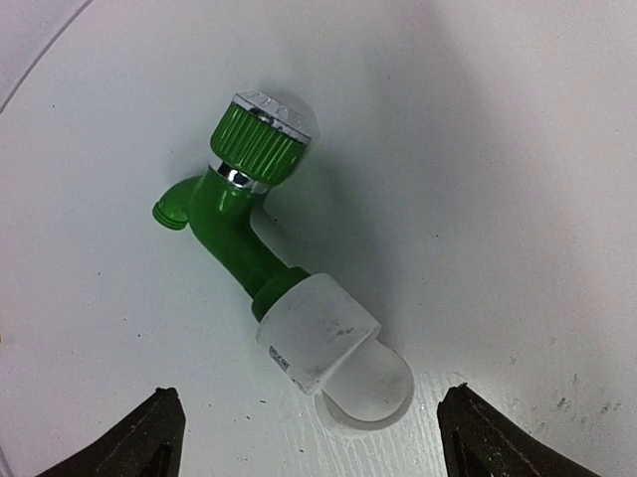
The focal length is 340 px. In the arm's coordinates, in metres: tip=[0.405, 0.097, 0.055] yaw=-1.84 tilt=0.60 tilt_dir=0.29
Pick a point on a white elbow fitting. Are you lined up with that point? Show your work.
White elbow fitting: at (333, 352)
Where the gripper would land if it went straight down: (332, 391)
Error right in the image ≈ 0.001 m
Error up in the image ≈ 0.016 m
Image right, in the arm's axes = (cos(yaw), sin(yaw)) = (cos(-1.84), sin(-1.84)) = (-0.266, -0.964)
Image up, in the arm's axes = (-sin(yaw), cos(yaw)) = (0.964, -0.266)
Move = error right * image right + error up * image up = 0.001 * (-0.266, -0.964) + 0.016 * (0.964, -0.266) = (0.015, -0.005) m
Target = tip + move = (0.405, 0.097) + (0.015, -0.005) = (0.420, 0.092) m
Distance to move = sqrt(0.015^2 + (-0.005)^2) = 0.016 m
Lined up (within 0.02 m)? 0.016 < 0.02, so yes
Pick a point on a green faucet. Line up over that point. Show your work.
Green faucet: at (234, 194)
Where the gripper would land if it went straight down: (332, 391)
Error right in the image ≈ -0.046 m
Error up in the image ≈ 0.071 m
Image right, in the arm's axes = (cos(yaw), sin(yaw)) = (cos(-1.84), sin(-1.84)) = (-0.266, -0.964)
Image up, in the arm's axes = (-sin(yaw), cos(yaw)) = (0.964, -0.266)
Move = error right * image right + error up * image up = -0.046 * (-0.266, -0.964) + 0.071 * (0.964, -0.266) = (0.081, 0.025) m
Target = tip + move = (0.405, 0.097) + (0.081, 0.025) = (0.486, 0.122) m
Distance to move = sqrt(0.081^2 + 0.025^2) = 0.085 m
Already lined up (within 0.02 m)? 0.085 >= 0.02, so no
